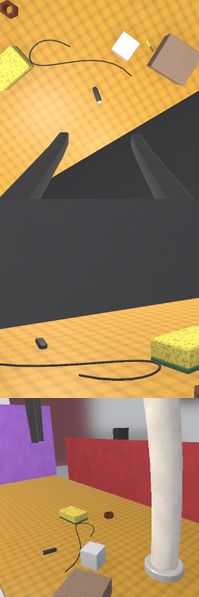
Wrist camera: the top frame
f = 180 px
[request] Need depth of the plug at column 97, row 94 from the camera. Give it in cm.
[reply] 45.6 centimetres.
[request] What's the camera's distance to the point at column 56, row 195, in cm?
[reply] 99.1 centimetres from the camera.
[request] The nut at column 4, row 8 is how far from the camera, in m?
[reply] The nut at column 4, row 8 sits about 0.415 metres away.
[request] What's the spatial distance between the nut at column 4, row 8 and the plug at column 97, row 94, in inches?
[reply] Roughly 11.6 inches.
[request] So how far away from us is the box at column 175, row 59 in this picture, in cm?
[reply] The depth is 40.6 centimetres.
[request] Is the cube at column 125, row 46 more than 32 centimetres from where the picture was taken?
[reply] Yes
